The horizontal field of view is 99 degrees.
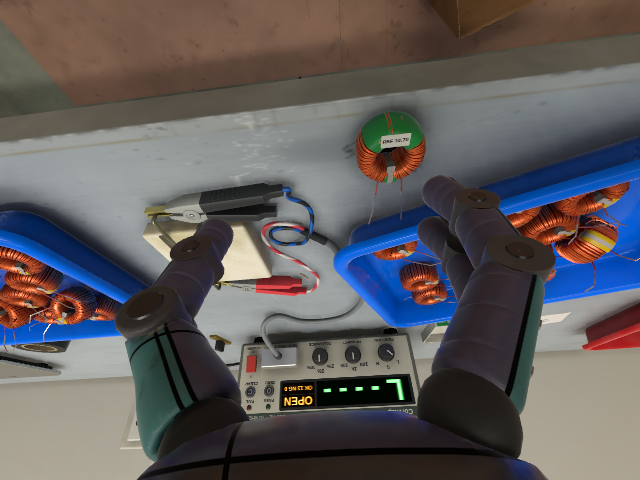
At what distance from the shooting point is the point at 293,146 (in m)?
0.16

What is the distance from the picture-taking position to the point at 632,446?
55.3 cm

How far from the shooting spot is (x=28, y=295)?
25.9 centimetres

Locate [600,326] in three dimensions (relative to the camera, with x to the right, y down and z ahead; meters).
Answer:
(0.462, 0.142, 0.453)

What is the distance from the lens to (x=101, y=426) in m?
0.68

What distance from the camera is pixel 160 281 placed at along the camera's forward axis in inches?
2.75

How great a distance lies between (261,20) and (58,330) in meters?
0.75

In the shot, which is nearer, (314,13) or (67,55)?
(314,13)

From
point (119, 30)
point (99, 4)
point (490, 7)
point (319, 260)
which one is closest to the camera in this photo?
point (319, 260)

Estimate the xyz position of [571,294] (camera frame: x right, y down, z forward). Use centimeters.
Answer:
(25.0, 5.4, 27.3)

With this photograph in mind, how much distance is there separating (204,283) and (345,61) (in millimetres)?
852

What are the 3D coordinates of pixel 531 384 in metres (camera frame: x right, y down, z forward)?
(0.484, 0.331, 0.629)

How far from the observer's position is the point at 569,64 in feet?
0.43

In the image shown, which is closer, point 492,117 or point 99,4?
point 492,117

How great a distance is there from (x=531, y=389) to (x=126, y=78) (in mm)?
1303

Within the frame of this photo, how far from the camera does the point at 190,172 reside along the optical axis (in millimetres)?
170

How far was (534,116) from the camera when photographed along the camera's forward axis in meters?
0.15

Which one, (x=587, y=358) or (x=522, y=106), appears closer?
(x=522, y=106)

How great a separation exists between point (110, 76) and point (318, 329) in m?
0.90

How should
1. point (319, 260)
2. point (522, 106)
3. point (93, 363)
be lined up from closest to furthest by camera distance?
point (522, 106)
point (319, 260)
point (93, 363)

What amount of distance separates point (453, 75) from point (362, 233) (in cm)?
10.9

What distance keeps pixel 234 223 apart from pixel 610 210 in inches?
11.28

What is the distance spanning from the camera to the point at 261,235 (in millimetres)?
222
